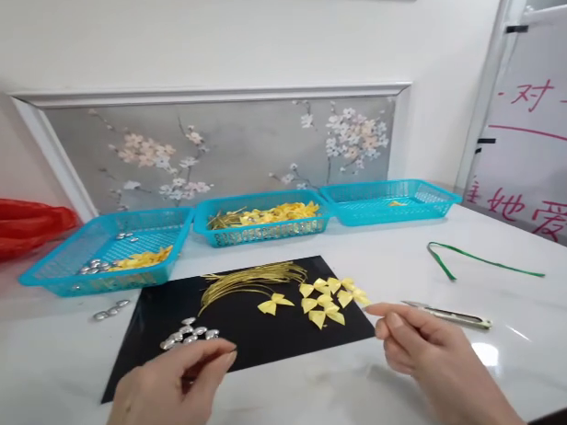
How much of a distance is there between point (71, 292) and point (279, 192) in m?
0.472

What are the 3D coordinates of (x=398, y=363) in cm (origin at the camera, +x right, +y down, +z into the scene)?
(10.4, 18.1, 26.2)

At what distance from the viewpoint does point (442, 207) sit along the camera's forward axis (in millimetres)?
681

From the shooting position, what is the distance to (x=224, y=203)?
71.6 cm

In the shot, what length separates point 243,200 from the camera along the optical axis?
73.2 centimetres

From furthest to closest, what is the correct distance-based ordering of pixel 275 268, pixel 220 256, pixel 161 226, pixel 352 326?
pixel 161 226
pixel 220 256
pixel 275 268
pixel 352 326

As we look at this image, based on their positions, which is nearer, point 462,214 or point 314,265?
point 314,265

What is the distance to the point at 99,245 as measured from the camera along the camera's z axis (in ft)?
2.051

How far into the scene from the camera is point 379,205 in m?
0.713

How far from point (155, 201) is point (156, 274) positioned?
29.3 cm

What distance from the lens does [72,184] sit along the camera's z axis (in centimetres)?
62.0

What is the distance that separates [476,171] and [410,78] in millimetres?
393

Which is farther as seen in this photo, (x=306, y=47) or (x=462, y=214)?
(x=462, y=214)

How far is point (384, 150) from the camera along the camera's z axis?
0.739 m

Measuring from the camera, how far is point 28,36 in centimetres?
48.0

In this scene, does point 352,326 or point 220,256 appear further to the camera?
point 220,256

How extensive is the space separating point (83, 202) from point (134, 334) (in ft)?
1.399

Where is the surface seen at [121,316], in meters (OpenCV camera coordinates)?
(-0.220, 0.187, 0.415)

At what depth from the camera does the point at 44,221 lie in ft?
1.864

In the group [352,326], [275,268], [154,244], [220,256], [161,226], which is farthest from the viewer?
[161,226]

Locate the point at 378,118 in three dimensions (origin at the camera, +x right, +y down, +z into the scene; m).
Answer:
(0.229, -0.298, 0.684)

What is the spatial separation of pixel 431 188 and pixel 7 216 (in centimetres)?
86.4

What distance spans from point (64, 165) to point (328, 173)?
0.563 metres
